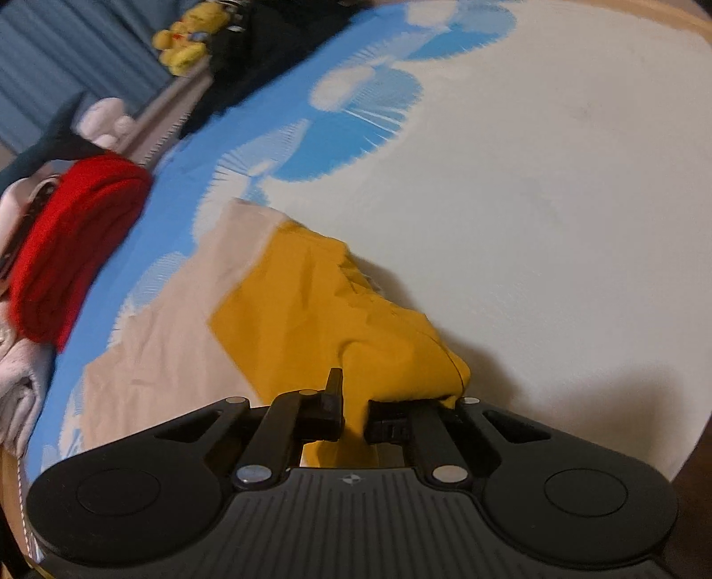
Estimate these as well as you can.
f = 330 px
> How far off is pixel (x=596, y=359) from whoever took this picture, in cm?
It's roughly 17cm from the lens.
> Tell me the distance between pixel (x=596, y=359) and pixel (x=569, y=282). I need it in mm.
Around 58mm.
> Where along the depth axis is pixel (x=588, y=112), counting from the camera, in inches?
I'd say 10in.
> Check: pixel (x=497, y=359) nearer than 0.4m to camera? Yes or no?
Yes
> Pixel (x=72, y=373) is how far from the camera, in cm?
I'd say 59cm.
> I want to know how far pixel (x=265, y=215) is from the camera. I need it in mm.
That's 329mm.
